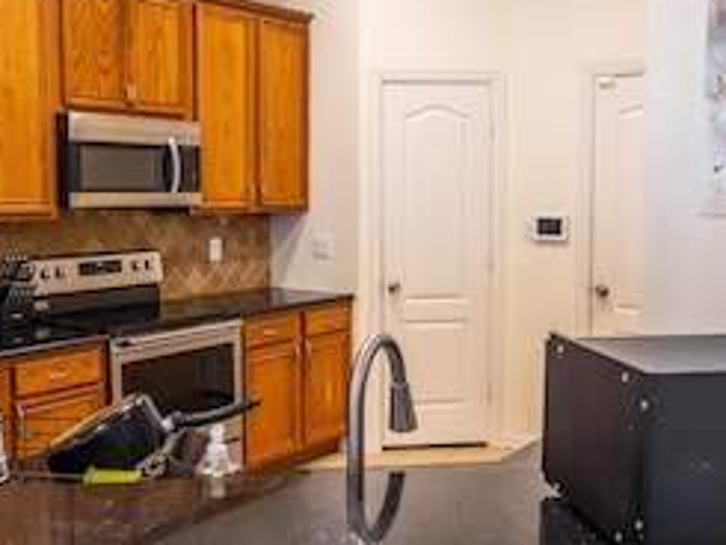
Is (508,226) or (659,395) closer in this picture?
(659,395)

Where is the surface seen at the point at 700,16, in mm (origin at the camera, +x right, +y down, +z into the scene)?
(926, -708, 2410)

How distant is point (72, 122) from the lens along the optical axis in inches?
144

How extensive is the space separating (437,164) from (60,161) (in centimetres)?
206

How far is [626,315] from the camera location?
456cm

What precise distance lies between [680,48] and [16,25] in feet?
8.42

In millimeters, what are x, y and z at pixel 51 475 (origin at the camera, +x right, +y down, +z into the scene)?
(-544, 352, 1501)

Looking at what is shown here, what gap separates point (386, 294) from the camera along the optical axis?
4842mm

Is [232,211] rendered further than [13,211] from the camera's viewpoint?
Yes

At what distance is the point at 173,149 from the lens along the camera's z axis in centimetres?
409

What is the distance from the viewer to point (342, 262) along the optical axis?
15.9 ft

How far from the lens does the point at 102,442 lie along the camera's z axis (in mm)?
1516

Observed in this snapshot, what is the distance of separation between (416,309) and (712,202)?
2.57 metres

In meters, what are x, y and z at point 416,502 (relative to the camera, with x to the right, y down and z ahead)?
(0.07, 0.29, 1.12)

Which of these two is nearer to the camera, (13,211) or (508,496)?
(508,496)

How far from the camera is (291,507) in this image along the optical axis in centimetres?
110

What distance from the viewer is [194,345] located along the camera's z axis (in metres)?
3.91

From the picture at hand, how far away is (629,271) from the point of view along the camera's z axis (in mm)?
4522

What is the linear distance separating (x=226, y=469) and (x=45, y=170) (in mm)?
2452

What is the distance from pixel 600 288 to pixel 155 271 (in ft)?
7.57

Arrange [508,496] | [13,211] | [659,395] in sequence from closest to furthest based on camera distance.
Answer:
[659,395], [508,496], [13,211]

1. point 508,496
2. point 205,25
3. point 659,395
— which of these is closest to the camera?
point 659,395

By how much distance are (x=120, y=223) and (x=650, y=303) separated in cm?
274
